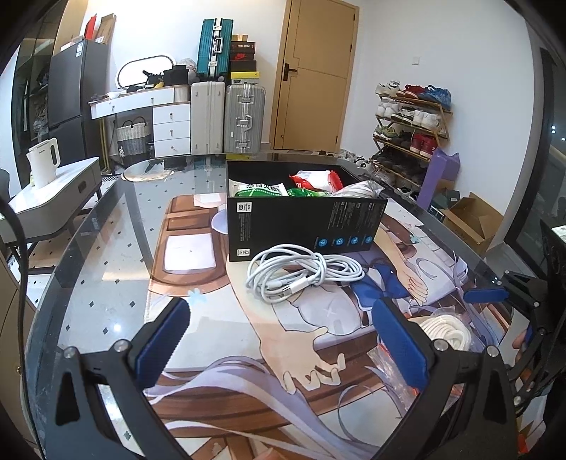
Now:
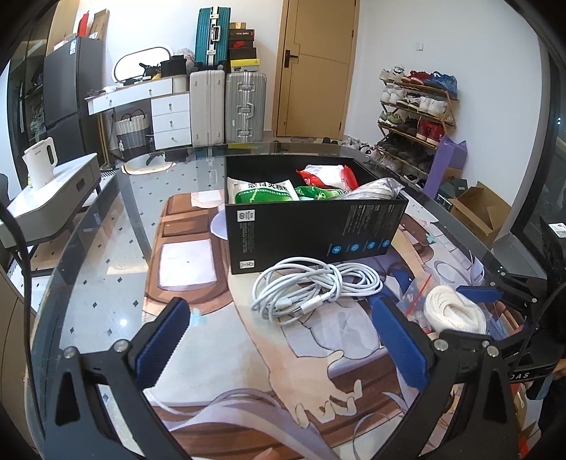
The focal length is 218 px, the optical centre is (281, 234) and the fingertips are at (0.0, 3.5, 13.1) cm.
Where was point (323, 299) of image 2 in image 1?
[309, 281]
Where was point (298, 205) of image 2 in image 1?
[288, 200]
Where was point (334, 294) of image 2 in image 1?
[319, 277]
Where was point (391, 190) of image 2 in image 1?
[372, 191]
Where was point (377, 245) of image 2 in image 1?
[360, 241]
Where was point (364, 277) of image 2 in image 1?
[347, 266]
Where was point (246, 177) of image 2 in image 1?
[244, 179]
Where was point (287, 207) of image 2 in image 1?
[279, 202]
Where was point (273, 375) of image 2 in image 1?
[263, 346]
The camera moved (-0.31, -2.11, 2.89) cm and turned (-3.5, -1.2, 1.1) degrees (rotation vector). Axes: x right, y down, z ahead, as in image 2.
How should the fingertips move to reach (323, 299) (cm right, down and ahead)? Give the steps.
Match in image 1: (309, 281)
Lens distortion: too large to triangulate
Estimated depth: about 15.9 cm
Right of the camera: about 3.2 cm
Down from the camera: about 4.9 cm
From the fingertips = (right, down, depth) - fingertips = (3.2, 4.9, 15.9) - (0.0, 3.5, 13.1) = (3.2, 1.4, 2.8) cm
Between the fingers? no
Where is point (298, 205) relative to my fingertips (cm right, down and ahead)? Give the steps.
Match in image 1: (288, 200)
Lens distortion: small
Corrected for the turn = (288, 200) rotated by (3.5, 1.2, -1.1) degrees = (292, 186)
Disparity in y = 186 - 205 = -19 px
Pixels from centre = 186 - 234 = -48 px
Depth = (focal length * move down - pixels from centre * move ahead) / disparity = (218 * (-2.11) - (-48) * 2.89) / (-19) = (-459.98 - (-138.72)) / (-19) = -321.26 / (-19) = 16.9 cm
Right of the camera = (x - centre x) * depth / focal length = (298 - 281) * 16.9 / 218 = 1.3 cm
Down from the camera = (y - centre y) * depth / focal length = (205 - 234) * 16.9 / 218 = -2.2 cm
From the fingertips = (right, down, depth) - fingertips = (1.3, -2.2, 16.9) - (0.0, 3.5, 13.1) = (1.3, -5.7, 3.8) cm
Between the fingers? no
